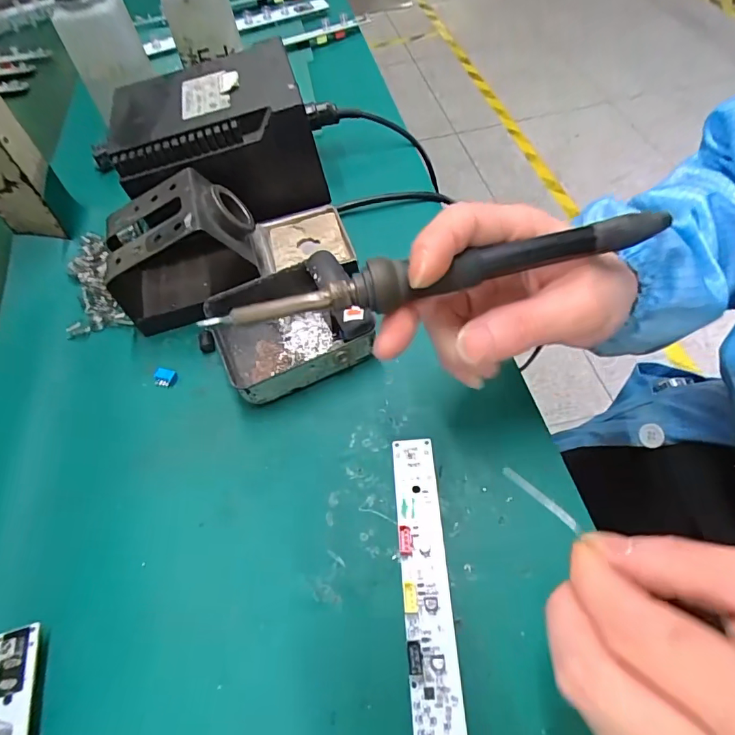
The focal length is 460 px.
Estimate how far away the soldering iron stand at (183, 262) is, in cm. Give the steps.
Opposite edges: (112, 296), (246, 207)
Physical span ≈ 11.1 cm
Span in pixels = √((246 − 112)² + (296 − 207)²) = 161 px
Distance from the camera = focal length × physical span / span in pixels = 460 × 11.1 / 161 = 31.7 cm
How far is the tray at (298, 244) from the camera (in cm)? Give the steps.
Opposite edges: (256, 254), (346, 231)
Physical span ≈ 7.0 cm
Span in pixels = √((346 − 256)² + (254 − 231)²) = 93 px
Distance from the camera = focal length × physical span / span in pixels = 460 × 7.0 / 93 = 34.6 cm
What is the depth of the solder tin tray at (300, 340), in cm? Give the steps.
Opposite edges: (227, 377), (372, 315)
Physical span ≈ 10.3 cm
Span in pixels = √((372 − 227)² + (377 − 315)²) = 158 px
Distance from the camera = focal length × physical span / span in pixels = 460 × 10.3 / 158 = 30.0 cm
